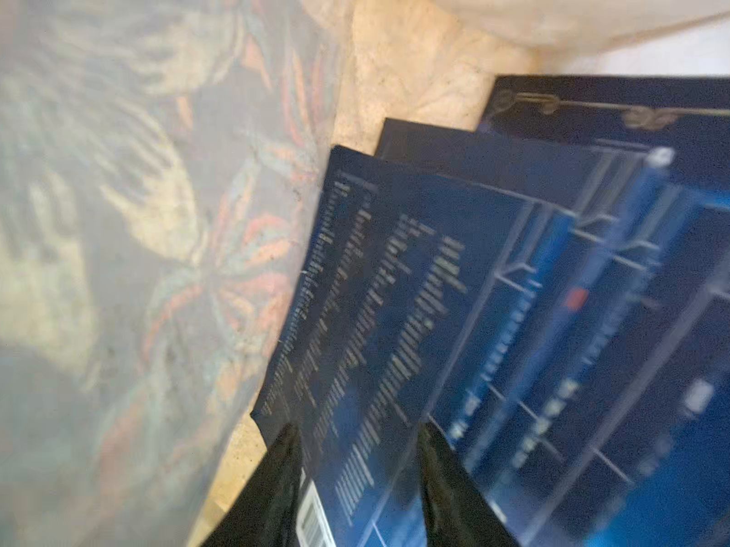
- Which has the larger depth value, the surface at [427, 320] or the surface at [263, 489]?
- the surface at [427, 320]
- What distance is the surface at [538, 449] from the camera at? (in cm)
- approx. 9.2cm
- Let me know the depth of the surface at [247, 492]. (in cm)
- approx. 6.8cm
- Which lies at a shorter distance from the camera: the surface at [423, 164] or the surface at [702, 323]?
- the surface at [702, 323]
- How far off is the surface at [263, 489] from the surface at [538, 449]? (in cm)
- approx. 7.7cm
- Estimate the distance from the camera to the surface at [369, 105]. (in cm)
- approx. 14.0cm
